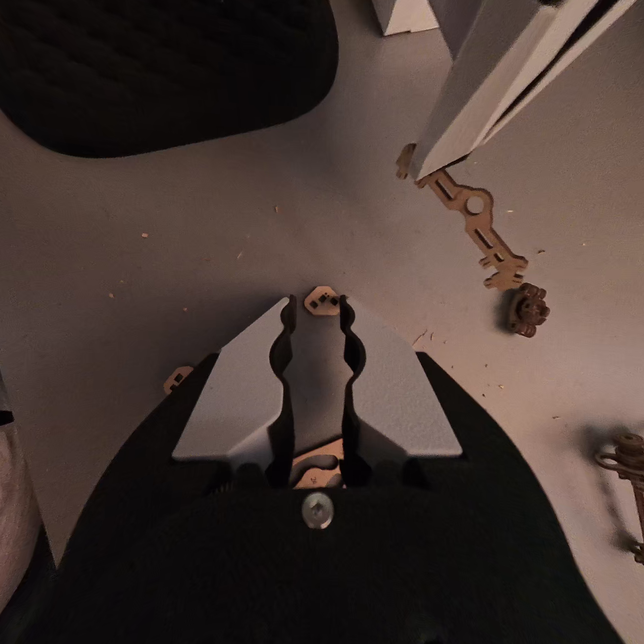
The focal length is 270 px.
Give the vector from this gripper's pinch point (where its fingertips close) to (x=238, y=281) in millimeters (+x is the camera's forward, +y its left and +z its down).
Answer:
(0, 46, -10)

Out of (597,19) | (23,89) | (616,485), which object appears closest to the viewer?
(597,19)

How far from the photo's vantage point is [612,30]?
194 mm

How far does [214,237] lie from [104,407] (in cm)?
10.7

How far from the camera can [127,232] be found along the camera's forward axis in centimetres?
14.8

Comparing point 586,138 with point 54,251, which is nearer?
point 54,251

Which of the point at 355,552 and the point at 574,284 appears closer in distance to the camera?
the point at 355,552

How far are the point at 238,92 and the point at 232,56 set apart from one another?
0.056 ft

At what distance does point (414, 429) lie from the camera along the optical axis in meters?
0.069

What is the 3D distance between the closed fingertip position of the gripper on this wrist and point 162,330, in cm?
8.7

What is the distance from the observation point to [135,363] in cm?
14.4

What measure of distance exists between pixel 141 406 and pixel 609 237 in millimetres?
310

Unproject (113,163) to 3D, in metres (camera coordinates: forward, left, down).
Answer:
(0.149, 0.115, -0.088)

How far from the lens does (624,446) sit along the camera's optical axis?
0.514ft

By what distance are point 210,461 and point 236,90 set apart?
17.8 centimetres

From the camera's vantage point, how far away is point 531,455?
16.6 cm

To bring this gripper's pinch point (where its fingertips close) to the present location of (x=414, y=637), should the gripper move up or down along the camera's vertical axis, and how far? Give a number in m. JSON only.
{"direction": "down", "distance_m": 0.057}

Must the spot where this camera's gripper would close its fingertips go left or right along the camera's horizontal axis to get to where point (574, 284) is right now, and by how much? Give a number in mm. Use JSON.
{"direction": "right", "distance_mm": 168}

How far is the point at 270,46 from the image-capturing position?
0.146 metres

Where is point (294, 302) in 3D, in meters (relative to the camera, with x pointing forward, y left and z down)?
(0.138, 0.014, -0.010)

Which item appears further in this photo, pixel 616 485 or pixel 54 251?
pixel 616 485

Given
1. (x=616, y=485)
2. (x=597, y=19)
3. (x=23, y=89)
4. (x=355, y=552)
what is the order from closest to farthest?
(x=355, y=552) < (x=597, y=19) < (x=23, y=89) < (x=616, y=485)

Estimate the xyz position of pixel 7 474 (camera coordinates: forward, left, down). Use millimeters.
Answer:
(174, 203, 98)

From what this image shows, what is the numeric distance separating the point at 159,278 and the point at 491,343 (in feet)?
0.655

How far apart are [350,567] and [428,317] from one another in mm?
142

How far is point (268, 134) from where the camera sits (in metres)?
0.161

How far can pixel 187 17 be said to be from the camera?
14.0 cm
